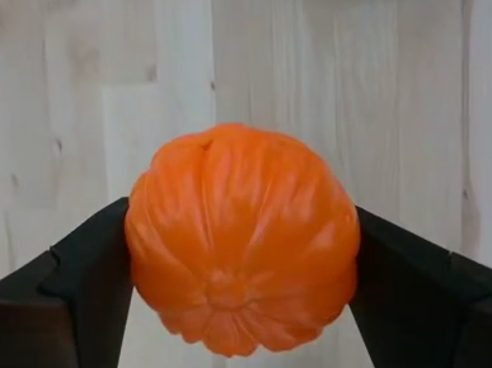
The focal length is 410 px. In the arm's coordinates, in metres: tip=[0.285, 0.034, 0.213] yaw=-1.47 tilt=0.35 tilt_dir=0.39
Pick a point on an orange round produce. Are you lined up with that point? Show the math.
Orange round produce: at (239, 241)
Going straight down, the gripper lands at: (243, 223)
Error right in the picture ≈ -0.001 m
Error up in the picture ≈ 0.004 m
Picture right, in the arm's axes = (cos(yaw), sin(yaw)) = (cos(-1.47), sin(-1.47)) = (0.101, -0.995)
Picture up, in the arm's axes = (-sin(yaw), cos(yaw)) = (0.995, 0.101)
Move = error right · picture right + error up · picture up = -0.001 · (0.101, -0.995) + 0.004 · (0.995, 0.101) = (0.004, 0.001) m
New position = tip + move = (0.285, 0.034) + (0.004, 0.001) = (0.289, 0.035) m
Length of the move = √(0.004² + 0.001²) = 0.004 m
Lined up (within 0.02 m)? 0.004 < 0.02, so yes
